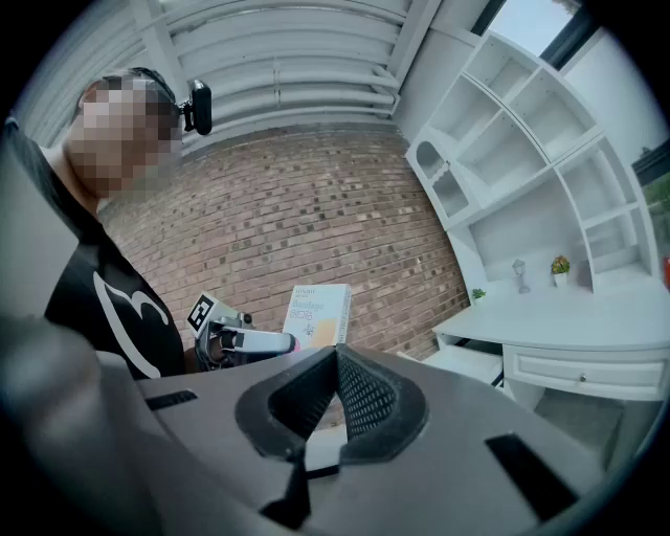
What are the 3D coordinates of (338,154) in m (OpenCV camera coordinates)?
(0.022, -0.857, 1.063)

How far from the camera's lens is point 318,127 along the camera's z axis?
1122 millimetres

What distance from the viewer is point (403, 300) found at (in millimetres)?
884

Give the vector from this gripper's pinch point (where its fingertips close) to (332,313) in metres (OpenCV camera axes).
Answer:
(0.003, 0.004, 0.082)

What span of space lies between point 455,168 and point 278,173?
109.1 cm

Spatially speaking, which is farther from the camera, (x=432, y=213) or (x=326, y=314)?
(x=432, y=213)

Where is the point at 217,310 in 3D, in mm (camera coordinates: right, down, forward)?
(-180, 67, 204)

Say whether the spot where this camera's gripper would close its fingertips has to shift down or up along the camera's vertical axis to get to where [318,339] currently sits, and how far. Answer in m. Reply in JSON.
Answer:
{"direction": "down", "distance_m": 0.036}

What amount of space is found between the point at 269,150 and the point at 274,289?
1040mm

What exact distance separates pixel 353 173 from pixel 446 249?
0.87 m

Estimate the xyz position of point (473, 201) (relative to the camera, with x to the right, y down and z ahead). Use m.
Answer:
(0.724, -0.341, 0.640)

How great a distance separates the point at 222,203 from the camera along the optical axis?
0.85 meters

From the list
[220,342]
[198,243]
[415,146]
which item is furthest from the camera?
[415,146]

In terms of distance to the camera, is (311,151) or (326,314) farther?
(311,151)

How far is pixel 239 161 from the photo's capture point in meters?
0.94

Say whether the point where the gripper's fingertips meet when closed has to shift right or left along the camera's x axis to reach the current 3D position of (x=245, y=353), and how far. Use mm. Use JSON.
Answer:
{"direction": "left", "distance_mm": 119}

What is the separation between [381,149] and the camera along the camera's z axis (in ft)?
3.78

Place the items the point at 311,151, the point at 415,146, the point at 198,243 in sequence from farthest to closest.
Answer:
the point at 311,151
the point at 415,146
the point at 198,243

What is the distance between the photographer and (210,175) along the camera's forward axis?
34.79 inches

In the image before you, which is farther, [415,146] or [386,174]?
[386,174]

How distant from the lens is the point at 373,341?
808 millimetres

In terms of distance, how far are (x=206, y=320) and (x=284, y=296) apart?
2.028ft

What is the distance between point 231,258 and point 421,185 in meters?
1.45

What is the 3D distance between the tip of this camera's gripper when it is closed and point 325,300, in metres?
0.09

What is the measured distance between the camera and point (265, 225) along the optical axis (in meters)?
0.86

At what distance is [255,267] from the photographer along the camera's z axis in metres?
0.80
